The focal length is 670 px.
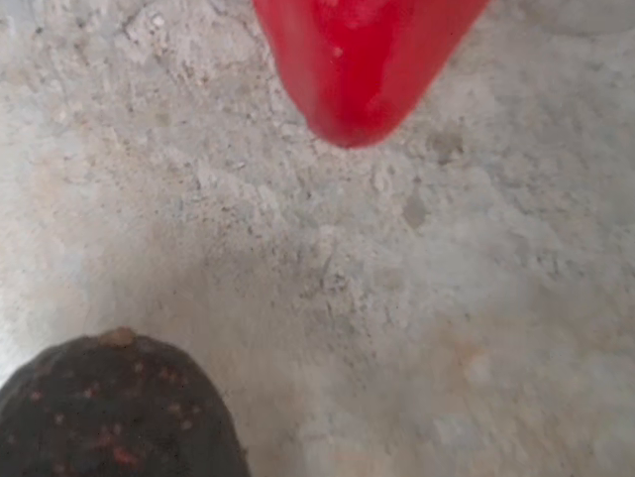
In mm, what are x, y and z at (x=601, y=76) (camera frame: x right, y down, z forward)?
(55, -31, 150)

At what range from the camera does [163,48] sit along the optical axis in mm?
124

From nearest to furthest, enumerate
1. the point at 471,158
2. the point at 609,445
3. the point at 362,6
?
the point at 362,6
the point at 471,158
the point at 609,445

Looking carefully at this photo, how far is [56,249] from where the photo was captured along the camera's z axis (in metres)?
0.125

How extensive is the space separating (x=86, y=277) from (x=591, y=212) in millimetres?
104

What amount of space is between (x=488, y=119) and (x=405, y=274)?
34 millimetres

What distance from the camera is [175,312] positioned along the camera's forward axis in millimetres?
134

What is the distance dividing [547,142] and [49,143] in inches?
3.96

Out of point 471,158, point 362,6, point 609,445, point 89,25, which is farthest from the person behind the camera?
point 609,445

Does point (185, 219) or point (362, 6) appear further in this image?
point (185, 219)

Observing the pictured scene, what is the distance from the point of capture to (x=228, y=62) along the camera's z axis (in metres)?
0.128

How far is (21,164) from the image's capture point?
0.393ft

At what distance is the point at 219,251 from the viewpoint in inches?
5.29

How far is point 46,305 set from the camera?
4.97 inches

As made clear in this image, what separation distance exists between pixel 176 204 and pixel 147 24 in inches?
1.32

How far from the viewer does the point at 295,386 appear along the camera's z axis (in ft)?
0.473

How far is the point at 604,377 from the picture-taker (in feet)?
0.536

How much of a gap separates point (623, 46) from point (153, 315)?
108 millimetres

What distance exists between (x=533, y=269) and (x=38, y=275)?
102 millimetres

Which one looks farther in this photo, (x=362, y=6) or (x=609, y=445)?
(x=609, y=445)

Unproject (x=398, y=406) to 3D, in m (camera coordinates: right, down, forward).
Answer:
(0.015, 0.032, 0.151)

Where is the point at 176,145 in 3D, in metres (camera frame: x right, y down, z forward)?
(-0.028, -0.017, 0.128)
